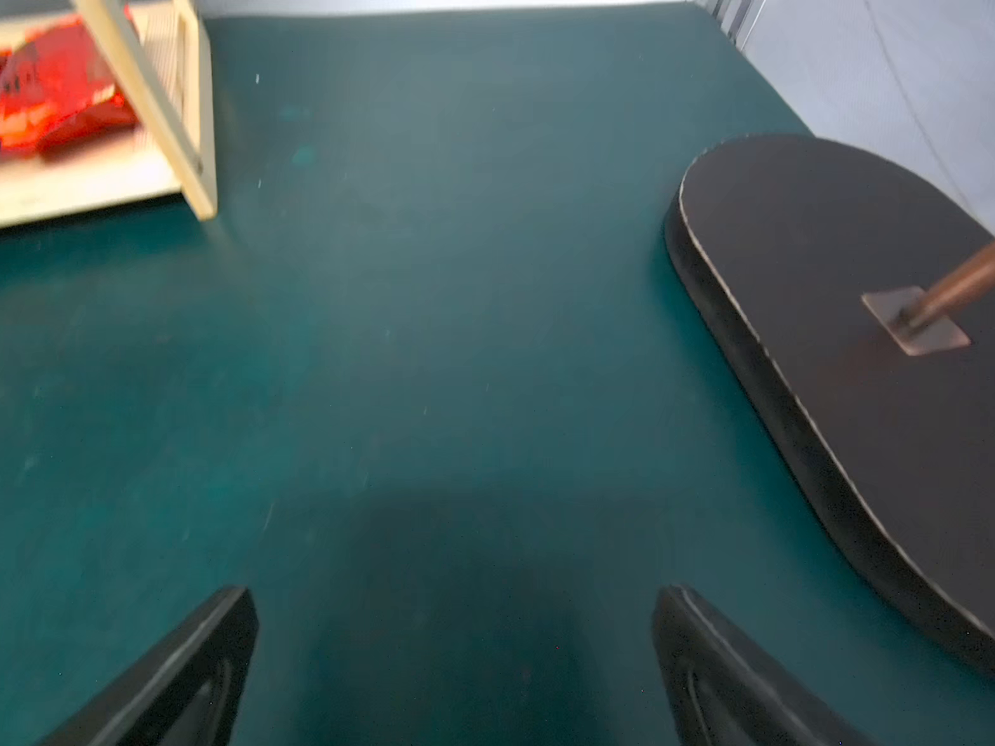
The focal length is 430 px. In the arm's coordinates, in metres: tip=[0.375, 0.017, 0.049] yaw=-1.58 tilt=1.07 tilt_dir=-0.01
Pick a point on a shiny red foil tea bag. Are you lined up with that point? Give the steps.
Shiny red foil tea bag: pixel (60, 99)
Spot straight below the gripper: (440, 635)
Offset right in the picture ≈ -0.190 m
Offset up in the picture ≈ 0.210 m
Picture right, in the arm's axes = (cos(yaw), sin(yaw)) = (cos(-1.58), sin(-1.58)) = (-0.009, -1.000)
Picture up, in the arm's axes = (-sin(yaw), cos(yaw)) = (1.000, -0.009)
Move = offset right * picture right + offset up * picture up = -0.190 * (-0.009, -1.000) + 0.210 * (1.000, -0.009) = (0.212, 0.188) m
New position = tip + move = (0.375, 0.017) + (0.212, 0.188) = (0.587, 0.205) m
Distance to move = sqrt(0.212^2 + 0.188^2) = 0.283 m
Lined up (within 0.02 m)? 0.283 >= 0.02, so no
